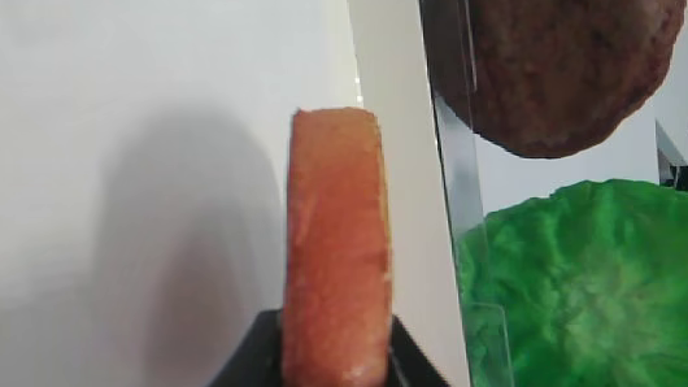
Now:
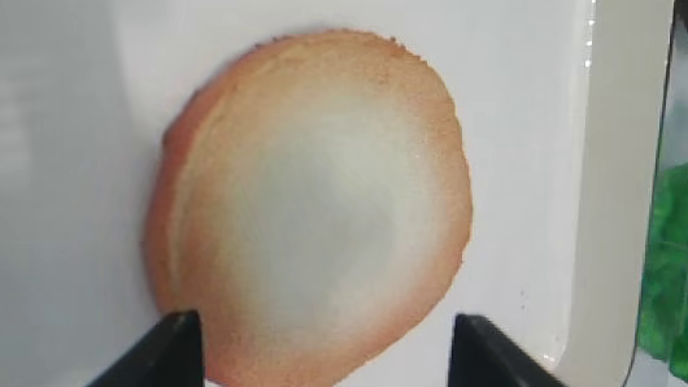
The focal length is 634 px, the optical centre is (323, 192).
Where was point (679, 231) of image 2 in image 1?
[487, 290]
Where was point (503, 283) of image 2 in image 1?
hidden
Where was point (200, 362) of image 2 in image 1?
on the gripper
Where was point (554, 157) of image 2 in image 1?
hidden
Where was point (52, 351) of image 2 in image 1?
out of view
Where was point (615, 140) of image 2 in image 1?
[410, 215]
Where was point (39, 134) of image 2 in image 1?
out of view
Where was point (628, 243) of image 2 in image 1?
[445, 311]
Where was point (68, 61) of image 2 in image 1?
out of view
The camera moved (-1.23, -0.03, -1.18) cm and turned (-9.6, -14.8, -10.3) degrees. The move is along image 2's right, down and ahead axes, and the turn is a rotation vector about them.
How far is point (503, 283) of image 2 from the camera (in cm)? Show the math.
In image 1: hidden, so can't triangulate
Depth ≈ 22.9 cm
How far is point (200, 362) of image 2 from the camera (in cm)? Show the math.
In image 1: it moves with the camera, so can't triangulate
Depth ≈ 11.5 cm
